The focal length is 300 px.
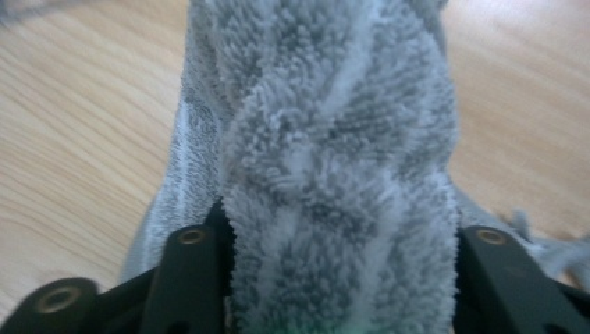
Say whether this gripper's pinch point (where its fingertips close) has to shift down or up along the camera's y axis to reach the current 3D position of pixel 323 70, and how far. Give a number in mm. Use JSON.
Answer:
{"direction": "up", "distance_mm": 27}

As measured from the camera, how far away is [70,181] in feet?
0.46

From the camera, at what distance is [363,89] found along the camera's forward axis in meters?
0.06

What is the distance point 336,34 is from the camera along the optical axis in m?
0.06

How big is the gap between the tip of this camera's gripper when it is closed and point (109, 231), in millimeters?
95

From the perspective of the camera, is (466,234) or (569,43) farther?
(569,43)

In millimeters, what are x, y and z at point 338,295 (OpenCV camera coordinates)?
(9, 27, 63)

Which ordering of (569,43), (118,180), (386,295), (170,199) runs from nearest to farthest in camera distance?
(386,295) < (170,199) < (118,180) < (569,43)

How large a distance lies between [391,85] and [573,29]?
17.9cm

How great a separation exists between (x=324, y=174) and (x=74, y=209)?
0.13 metres

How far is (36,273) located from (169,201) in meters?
0.07

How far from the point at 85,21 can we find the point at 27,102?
5.4 centimetres

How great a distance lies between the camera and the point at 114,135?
14.6cm

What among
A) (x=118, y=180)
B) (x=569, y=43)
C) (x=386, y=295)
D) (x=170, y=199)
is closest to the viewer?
(x=386, y=295)

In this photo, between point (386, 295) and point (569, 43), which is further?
point (569, 43)

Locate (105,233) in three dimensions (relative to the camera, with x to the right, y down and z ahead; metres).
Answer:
(-0.083, 0.029, 0.132)

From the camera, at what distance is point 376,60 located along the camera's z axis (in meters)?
0.06

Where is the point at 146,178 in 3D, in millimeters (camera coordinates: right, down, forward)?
(-68, 6, 140)

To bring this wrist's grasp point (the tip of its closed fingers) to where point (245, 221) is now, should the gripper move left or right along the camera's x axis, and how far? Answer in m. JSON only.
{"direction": "left", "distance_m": 0.020}

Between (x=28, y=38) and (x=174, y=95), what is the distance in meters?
0.09

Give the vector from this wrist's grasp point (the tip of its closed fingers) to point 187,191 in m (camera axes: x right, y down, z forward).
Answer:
(-0.050, 0.003, 0.003)

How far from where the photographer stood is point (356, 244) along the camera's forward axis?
0.06 m

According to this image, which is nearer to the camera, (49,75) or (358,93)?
(358,93)

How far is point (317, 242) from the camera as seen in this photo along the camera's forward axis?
6.4 centimetres

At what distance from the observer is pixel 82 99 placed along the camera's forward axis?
0.15 m

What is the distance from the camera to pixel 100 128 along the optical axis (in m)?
0.15

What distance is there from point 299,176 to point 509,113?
14.1 centimetres
